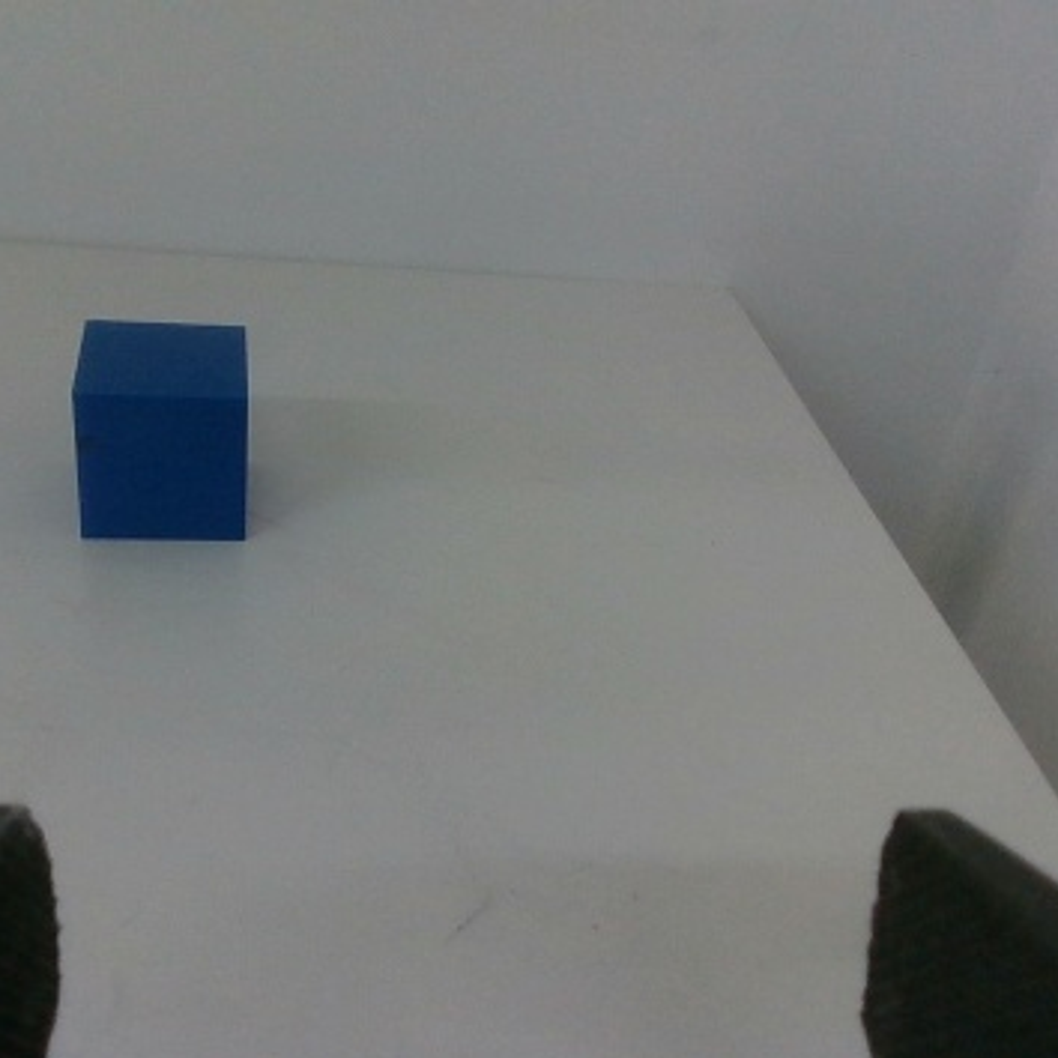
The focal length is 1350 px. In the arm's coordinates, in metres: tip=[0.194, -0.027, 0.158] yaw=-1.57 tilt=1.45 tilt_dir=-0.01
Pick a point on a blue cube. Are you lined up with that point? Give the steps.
Blue cube: at (168, 428)
Spot straight below the gripper: below the picture
Offset right in the picture ≈ -0.071 m
Offset up in the picture ≈ 0.288 m
Picture right, in the arm's axes = (cos(yaw), sin(yaw)) = (cos(-1.57), sin(-1.57)) = (0.001, -1.000)
Picture up, in the arm's axes = (-sin(yaw), cos(yaw)) = (1.000, 0.001)
Move = offset right · picture right + offset up · picture up = -0.071 · (0.001, -1.000) + 0.288 · (1.000, 0.001) = (0.288, 0.071) m
Target = tip + move = (0.194, -0.027) + (0.288, 0.071) = (0.482, 0.044) m
Length of the move = √(0.288² + 0.071²) = 0.297 m
Lined up (within 0.02 m)? 0.297 ≥ 0.02, so no
